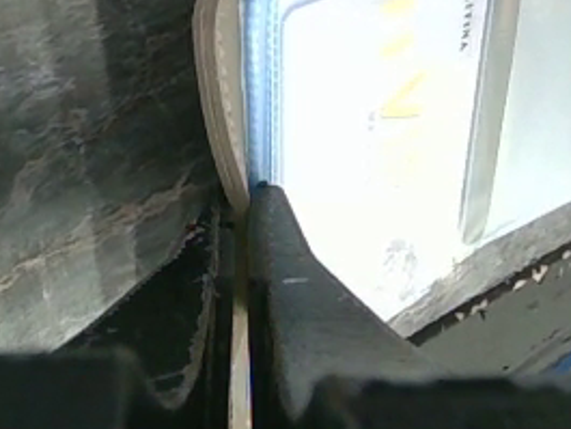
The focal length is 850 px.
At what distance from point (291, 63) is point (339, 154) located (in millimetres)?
26

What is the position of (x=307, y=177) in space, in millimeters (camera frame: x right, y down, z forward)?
(4, -7, 158)

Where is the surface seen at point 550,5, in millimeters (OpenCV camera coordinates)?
(60, -47, 188)

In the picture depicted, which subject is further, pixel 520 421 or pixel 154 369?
pixel 154 369

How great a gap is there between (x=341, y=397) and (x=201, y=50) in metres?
0.105

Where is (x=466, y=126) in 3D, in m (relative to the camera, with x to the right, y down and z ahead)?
(0.040, -0.020, 0.188)

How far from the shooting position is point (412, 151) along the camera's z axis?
178 millimetres

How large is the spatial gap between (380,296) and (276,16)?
0.275ft

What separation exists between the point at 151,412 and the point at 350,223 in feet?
0.438

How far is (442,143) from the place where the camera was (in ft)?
0.607

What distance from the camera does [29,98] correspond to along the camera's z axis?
0.403 ft

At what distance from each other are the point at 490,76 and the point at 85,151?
0.311 feet

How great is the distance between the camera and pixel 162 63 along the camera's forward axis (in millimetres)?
137

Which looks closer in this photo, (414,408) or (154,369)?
(414,408)

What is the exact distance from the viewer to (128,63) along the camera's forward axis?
132 mm

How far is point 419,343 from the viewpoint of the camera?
0.246 m

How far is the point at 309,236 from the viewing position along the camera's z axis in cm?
16.8

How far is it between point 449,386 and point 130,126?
0.364ft

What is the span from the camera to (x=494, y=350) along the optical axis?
28.7 cm

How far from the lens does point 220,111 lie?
0.139m
